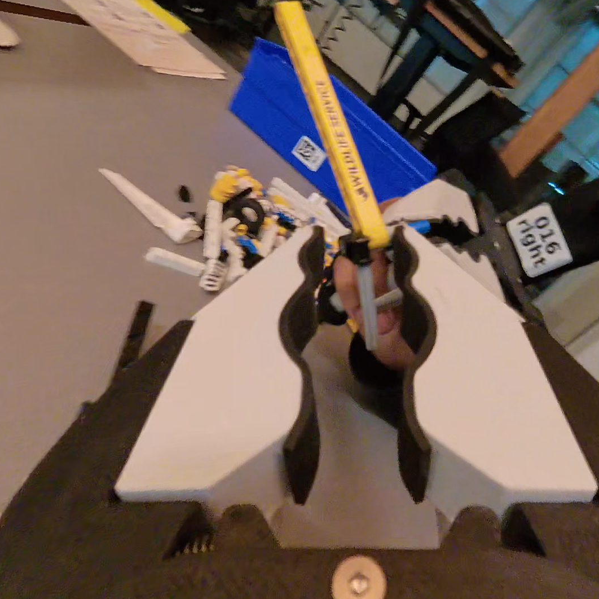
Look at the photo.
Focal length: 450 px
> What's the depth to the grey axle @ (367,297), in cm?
~16.1 cm.
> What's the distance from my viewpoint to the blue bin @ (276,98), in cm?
~60.4 cm.
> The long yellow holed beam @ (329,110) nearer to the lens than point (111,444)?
Nope.
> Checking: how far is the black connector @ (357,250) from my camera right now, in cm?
~14.6 cm.
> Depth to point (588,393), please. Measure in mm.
~73 mm.
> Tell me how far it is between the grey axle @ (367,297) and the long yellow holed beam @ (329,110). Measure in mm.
~68 mm.
